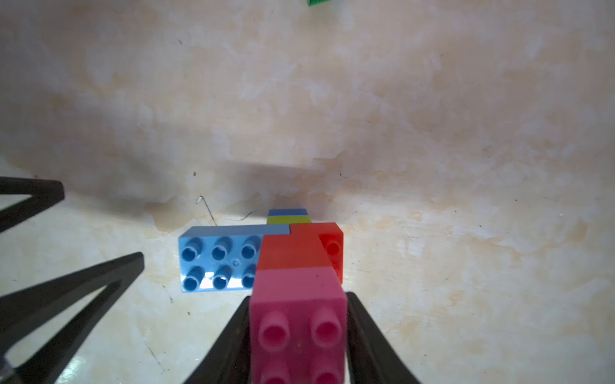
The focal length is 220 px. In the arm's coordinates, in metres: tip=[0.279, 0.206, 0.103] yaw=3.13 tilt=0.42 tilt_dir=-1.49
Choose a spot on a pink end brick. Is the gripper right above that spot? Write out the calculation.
Pink end brick: at (296, 333)
Going straight down, the gripper lands at: (301, 307)
Offset right in the image ≈ 0.000 m
Offset up in the image ≈ 0.004 m
Image right, in the arm's axes = (cos(yaw), sin(yaw)) = (cos(3.13), sin(3.13)) = (-1.000, 0.012)
Image up, in the arm's axes = (-sin(yaw), cos(yaw)) = (-0.012, -1.000)
Move = offset right × image right + offset up × image up = 0.000 × (-1.000, 0.012) + 0.004 × (-0.012, -1.000) = (0.000, -0.004) m
Target = tip + move = (0.279, 0.206) + (0.000, -0.004) = (0.279, 0.202) m
Distance to move = √(0.000² + (-0.004)²) = 0.004 m
Lined up (within 0.02 m)? 0.004 < 0.02, so yes
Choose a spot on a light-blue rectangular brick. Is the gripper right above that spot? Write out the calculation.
Light-blue rectangular brick: at (219, 263)
Going straight down, the gripper lands at: (301, 307)
Offset right in the image ≈ -0.050 m
Offset up in the image ≈ 0.005 m
Image right, in the arm's axes = (cos(yaw), sin(yaw)) = (cos(3.13), sin(3.13)) = (-1.000, 0.012)
Image up, in the arm's axes = (-sin(yaw), cos(yaw)) = (-0.012, -1.000)
Move = offset right × image right + offset up × image up = -0.050 × (-1.000, 0.012) + 0.005 × (-0.012, -1.000) = (0.050, -0.006) m
Target = tip + move = (0.279, 0.206) + (0.050, -0.006) = (0.329, 0.200) m
Distance to move = √(0.050² + (-0.006)²) = 0.050 m
Lined up (within 0.02 m)? 0.050 ≥ 0.02, so no
